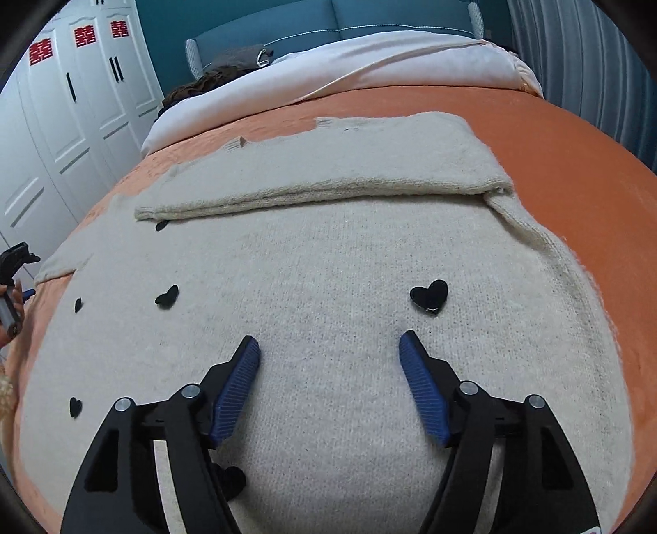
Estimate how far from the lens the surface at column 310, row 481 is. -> 2.8in
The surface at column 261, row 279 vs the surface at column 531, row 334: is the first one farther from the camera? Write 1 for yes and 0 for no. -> 1
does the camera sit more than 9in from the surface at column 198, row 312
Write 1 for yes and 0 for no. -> 0
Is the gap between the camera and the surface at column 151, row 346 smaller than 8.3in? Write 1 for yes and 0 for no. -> 1
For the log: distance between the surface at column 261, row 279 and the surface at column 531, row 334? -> 5.7in
